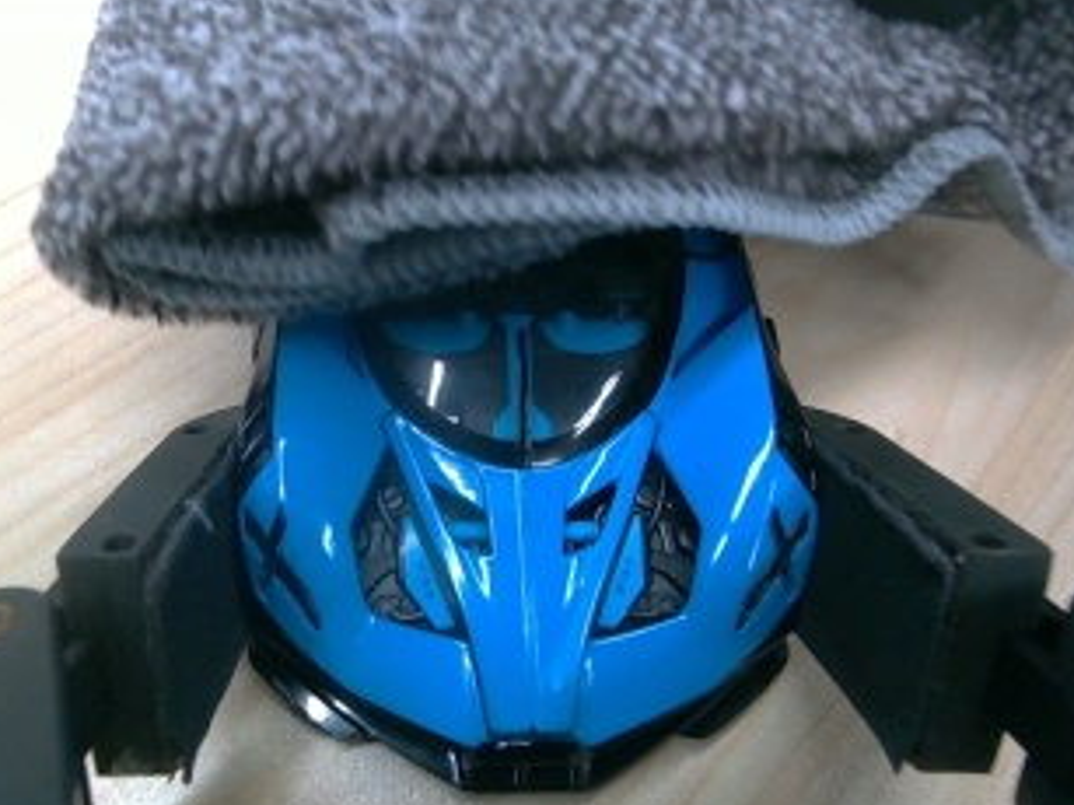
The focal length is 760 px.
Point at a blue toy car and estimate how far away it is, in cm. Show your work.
Location: (526, 512)
Endpoints: (249, 603), (811, 455)
Size in the image = sqrt((811 - 249)**2 + (603 - 455)**2) = 581 px
Actual size ~ 6.0 cm
Distance from the camera = focal length * actual size / size in the image = 760 * 6.0 / 581 = 7.8 cm
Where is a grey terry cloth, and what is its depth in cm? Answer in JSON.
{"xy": [344, 145], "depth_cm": 6.7}
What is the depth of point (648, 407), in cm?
8.1
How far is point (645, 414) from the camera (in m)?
0.080
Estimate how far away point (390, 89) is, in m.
0.069
